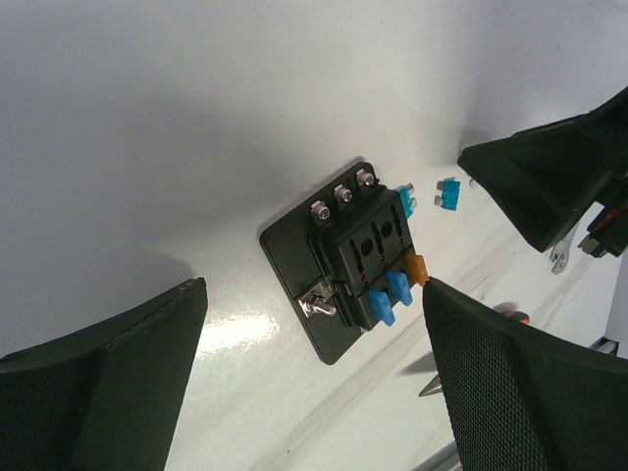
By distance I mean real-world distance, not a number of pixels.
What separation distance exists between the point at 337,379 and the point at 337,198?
0.100 meters

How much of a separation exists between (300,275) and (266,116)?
0.226 ft

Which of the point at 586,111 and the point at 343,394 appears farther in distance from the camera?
the point at 586,111

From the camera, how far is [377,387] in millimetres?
233

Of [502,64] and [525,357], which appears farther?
[502,64]

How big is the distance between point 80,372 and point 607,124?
20.5 cm

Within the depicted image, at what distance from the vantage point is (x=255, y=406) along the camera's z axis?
0.175 metres

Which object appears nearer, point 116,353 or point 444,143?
point 116,353

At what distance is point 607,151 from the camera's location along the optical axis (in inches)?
6.37

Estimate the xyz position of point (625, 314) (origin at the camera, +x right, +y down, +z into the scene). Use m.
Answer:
(0.466, 0.115, 0.568)

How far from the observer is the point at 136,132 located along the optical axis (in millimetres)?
122

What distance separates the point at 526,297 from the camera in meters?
0.352

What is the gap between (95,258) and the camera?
12.2 cm

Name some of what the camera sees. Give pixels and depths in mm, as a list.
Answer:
- fuse box [353, 260]: 172 mm

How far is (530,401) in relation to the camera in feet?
0.245

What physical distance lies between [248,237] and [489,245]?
0.205 meters

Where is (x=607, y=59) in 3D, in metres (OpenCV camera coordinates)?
(0.280, -0.169, 0.362)

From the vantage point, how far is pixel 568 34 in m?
0.301
